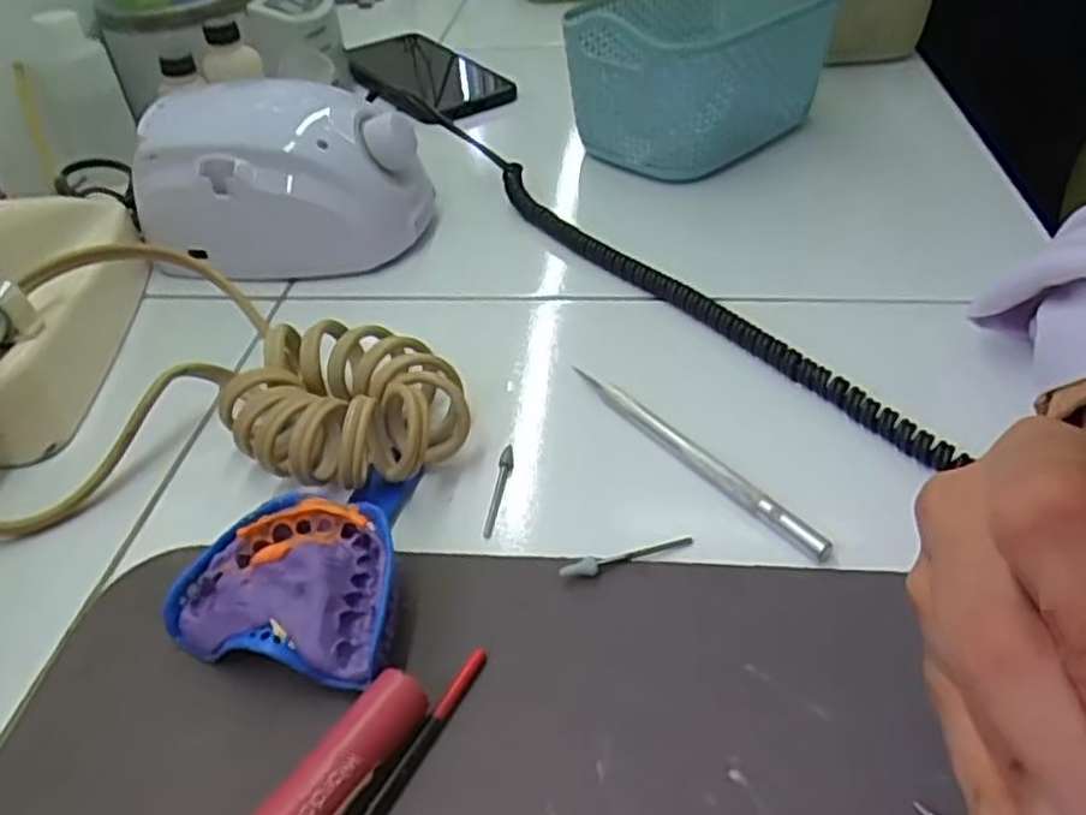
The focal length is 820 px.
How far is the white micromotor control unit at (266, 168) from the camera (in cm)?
44.8
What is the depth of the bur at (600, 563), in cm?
27.8
